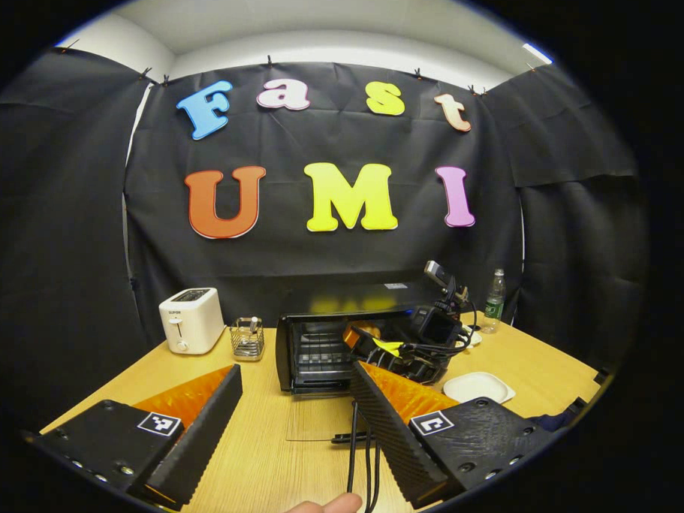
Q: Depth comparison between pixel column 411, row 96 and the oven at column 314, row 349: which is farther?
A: Probably pixel column 411, row 96.
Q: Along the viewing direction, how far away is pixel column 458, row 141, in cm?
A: Its depth is about 89.5 centimeters.
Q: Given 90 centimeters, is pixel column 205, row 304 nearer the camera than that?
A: Yep.
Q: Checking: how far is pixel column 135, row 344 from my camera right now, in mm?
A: I'd estimate 583 millimeters.
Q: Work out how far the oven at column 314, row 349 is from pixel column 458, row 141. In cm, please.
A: 110.9 centimeters
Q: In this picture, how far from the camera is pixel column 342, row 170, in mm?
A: Approximately 806 millimeters.
